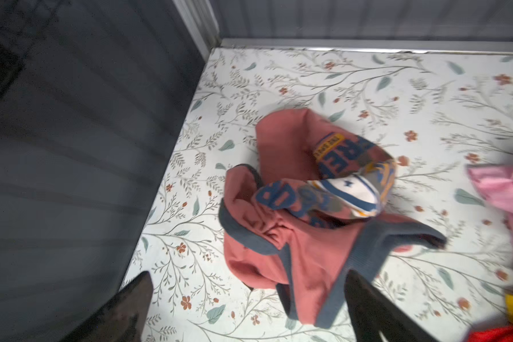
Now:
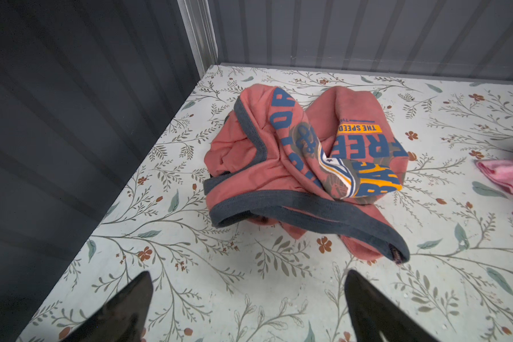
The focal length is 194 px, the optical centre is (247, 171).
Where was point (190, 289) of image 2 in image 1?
[215, 274]
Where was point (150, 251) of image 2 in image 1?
[184, 246]
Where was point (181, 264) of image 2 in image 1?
[207, 256]
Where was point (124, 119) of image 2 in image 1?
[144, 135]
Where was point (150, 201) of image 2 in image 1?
[178, 206]
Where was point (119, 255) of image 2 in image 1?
[164, 248]
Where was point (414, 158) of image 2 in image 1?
[406, 163]
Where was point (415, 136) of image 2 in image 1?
[414, 137]
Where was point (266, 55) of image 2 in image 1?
[270, 28]
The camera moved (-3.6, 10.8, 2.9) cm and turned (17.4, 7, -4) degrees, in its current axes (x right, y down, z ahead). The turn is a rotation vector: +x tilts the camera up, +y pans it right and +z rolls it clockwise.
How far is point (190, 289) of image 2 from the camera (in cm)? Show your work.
Match in image 1: (215, 274)
Lens distortion: small, but non-square pixels can throw off triangulation
Depth by eye ≈ 20.5 cm
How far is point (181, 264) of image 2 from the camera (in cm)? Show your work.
Match in image 1: (207, 256)
Lens distortion: small, but non-square pixels can throw off triangulation
Depth by eye ≈ 22.0 cm
